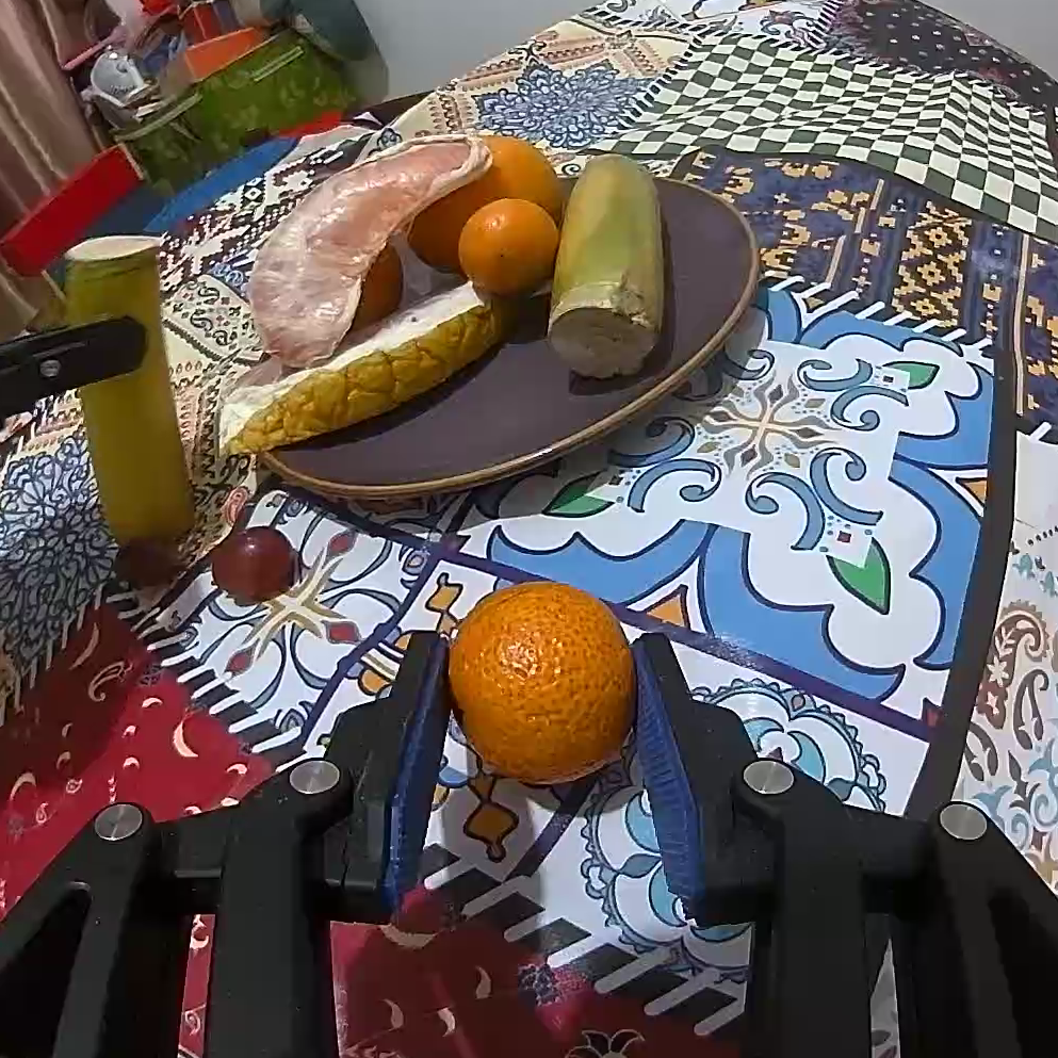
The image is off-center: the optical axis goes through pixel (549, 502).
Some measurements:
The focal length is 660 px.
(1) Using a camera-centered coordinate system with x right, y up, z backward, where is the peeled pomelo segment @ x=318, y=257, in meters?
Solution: (-0.071, 0.079, -0.202)
